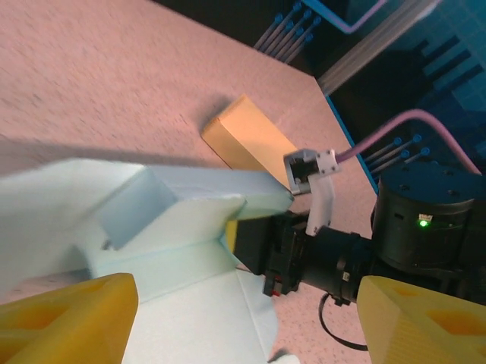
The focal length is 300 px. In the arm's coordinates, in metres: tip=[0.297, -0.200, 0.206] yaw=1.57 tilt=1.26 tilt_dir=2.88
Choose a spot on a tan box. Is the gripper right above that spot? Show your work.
Tan box: at (247, 140)
Going straight down, the gripper lands at: (82, 363)
Gap right in the picture ~ 0.111 m
Gap up in the picture ~ 0.271 m
Picture right, in the arm's axes = (cos(yaw), sin(yaw)) = (cos(1.57), sin(1.57)) = (0.001, 1.000)
Picture up, in the arm's axes = (-sin(yaw), cos(yaw)) = (-1.000, 0.001)
Move = gap right * picture right + gap up * picture up = 0.111 * (0.001, 1.000) + 0.271 * (-1.000, 0.001) = (-0.271, 0.111) m
Target = tip + move = (0.297, -0.200) + (-0.271, 0.111) = (0.026, -0.089) m
Distance to move = sqrt((-0.271)**2 + 0.111**2) = 0.293 m
Lined up (within 0.02 m)? 0.293 >= 0.02, so no
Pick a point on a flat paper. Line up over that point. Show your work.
Flat paper: at (197, 318)
Going straight down, the gripper lands at: (82, 363)
Gap right in the picture ~ 0.086 m
Gap up in the picture ~ 0.044 m
Picture right, in the arm's axes = (cos(yaw), sin(yaw)) = (cos(1.57), sin(1.57)) = (0.001, 1.000)
Picture up, in the arm's axes = (-sin(yaw), cos(yaw)) = (-1.000, 0.001)
Move = gap right * picture right + gap up * picture up = 0.086 * (0.001, 1.000) + 0.044 * (-1.000, 0.001) = (-0.044, 0.086) m
Target = tip + move = (0.297, -0.200) + (-0.044, 0.086) = (0.253, -0.114) m
Distance to move = sqrt((-0.044)**2 + 0.086**2) = 0.097 m
Lined up before moving (within 0.02 m)? 0.097 >= 0.02, so no
